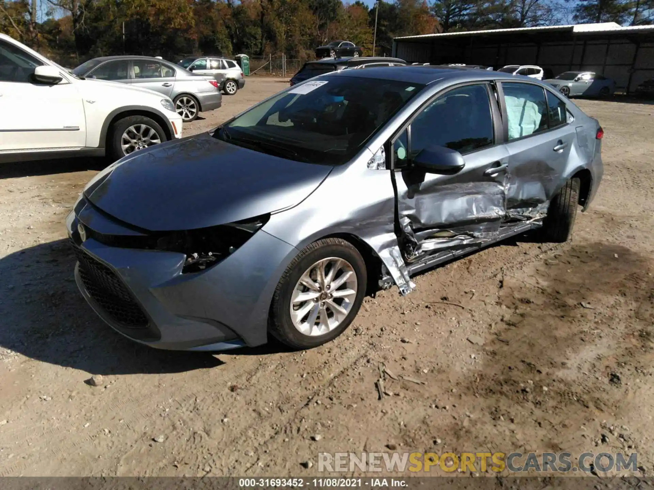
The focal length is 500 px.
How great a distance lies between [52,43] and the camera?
4762 cm

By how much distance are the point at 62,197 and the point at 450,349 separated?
4.90 m

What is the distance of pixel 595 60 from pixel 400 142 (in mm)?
37324

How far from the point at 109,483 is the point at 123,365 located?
847 millimetres

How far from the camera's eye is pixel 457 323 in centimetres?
353

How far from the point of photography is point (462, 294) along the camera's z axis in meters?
3.95

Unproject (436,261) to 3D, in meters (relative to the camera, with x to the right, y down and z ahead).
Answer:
(0.81, 0.12, 3.69)

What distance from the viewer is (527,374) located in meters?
3.02

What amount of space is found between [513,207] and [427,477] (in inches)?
101

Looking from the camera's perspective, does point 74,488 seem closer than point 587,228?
Yes

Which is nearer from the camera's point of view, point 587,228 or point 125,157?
point 125,157

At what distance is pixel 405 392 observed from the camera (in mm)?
2811

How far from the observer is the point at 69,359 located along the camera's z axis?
117 inches

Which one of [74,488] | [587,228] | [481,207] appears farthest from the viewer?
[587,228]

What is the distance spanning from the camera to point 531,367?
10.1ft

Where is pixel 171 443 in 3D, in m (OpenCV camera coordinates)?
(-0.76, 0.97, 2.43)

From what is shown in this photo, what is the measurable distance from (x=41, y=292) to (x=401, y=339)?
2.62 metres

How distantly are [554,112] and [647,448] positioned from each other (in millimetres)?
3162

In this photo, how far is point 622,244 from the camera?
16.5 feet

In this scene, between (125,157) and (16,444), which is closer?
(16,444)

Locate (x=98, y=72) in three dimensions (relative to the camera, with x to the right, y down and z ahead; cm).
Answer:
(-498, -377, 1088)

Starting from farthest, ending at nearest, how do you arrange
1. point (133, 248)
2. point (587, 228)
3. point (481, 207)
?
point (587, 228) > point (481, 207) > point (133, 248)

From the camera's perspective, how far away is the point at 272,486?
7.33ft
